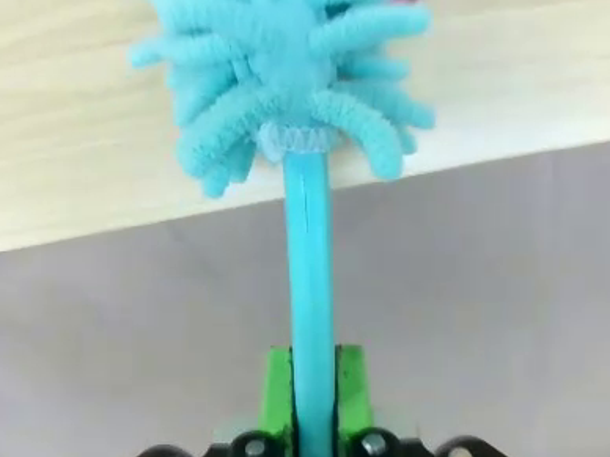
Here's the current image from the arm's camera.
The camera sees the shelf @ (16, 107) at a depth of 0.200 m.
Out of the spot at pixel (180, 242) and the spot at pixel (258, 90), the one further from the camera is the spot at pixel (180, 242).
The spot at pixel (467, 255) has a depth from the camera of 0.527 m.
